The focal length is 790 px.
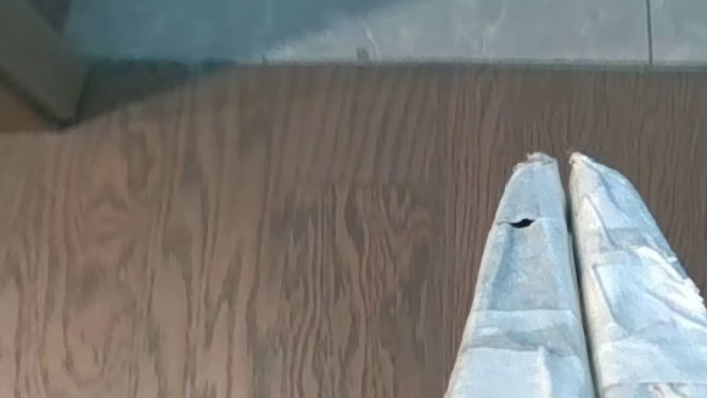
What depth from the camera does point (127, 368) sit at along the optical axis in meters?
0.734

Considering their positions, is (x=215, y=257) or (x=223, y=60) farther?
(x=223, y=60)

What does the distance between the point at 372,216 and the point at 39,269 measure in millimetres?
310

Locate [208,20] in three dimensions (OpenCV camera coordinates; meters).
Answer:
(-0.145, -0.184, 0.864)

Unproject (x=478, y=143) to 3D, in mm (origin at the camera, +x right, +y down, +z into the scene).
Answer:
(121, -53, 757)

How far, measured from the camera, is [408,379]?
2.246 feet

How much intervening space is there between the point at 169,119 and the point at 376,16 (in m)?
0.231

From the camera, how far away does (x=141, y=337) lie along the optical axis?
742 millimetres

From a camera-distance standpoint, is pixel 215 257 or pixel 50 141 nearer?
pixel 215 257

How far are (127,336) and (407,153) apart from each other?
0.301 m

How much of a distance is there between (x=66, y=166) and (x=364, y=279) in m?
0.317

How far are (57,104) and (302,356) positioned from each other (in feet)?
1.117

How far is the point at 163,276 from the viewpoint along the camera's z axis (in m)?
0.761

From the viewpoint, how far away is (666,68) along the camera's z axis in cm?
75.0

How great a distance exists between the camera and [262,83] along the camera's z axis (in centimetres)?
82.4

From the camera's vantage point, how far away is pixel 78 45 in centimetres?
87.8

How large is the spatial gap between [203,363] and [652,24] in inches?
21.27

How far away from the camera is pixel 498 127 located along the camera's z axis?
760 mm

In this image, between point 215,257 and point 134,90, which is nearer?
point 215,257

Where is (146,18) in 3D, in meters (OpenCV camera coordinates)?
(-0.210, -0.186, 0.878)

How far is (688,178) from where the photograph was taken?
0.705 metres
